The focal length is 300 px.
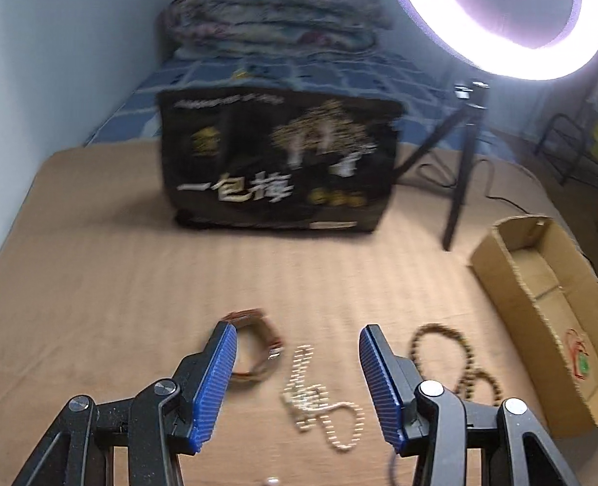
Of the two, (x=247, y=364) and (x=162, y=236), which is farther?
(x=162, y=236)

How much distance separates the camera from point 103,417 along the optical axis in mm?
61

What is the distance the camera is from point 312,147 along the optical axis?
278mm

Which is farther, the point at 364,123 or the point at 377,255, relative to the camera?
the point at 377,255

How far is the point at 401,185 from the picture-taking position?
41.7 centimetres

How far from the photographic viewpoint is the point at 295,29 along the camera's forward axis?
0.807 metres

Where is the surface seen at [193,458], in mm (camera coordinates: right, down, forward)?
(-78, 159, 170)

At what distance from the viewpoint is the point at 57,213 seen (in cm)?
30.9

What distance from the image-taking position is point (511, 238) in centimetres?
32.0

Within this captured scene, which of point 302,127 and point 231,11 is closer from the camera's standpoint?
point 302,127

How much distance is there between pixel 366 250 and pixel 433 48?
156.9 cm

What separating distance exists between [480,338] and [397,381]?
249mm

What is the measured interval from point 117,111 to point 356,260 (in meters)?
0.633

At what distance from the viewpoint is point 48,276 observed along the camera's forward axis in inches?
9.78

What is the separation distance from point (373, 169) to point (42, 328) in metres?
0.375

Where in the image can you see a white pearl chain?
(319,402)

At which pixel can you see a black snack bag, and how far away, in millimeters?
[278, 165], 287 millimeters

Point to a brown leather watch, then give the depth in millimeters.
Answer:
(258, 344), 241 millimeters

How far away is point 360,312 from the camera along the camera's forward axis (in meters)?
0.272

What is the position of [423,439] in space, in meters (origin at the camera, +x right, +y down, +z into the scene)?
(0.032, 0.050, 0.059)
